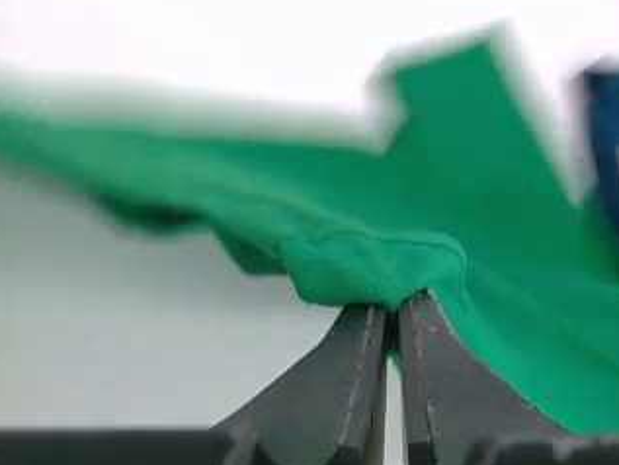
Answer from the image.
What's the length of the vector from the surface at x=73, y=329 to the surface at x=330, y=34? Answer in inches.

About 11.5 inches.

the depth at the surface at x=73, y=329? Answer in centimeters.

Around 45.4 centimeters.

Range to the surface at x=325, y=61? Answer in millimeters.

579 millimeters, roughly.

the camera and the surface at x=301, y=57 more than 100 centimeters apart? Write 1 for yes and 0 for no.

0

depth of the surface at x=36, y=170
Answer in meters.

The camera is 0.467 meters from the surface at x=36, y=170.

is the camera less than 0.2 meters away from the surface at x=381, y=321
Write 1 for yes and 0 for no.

1

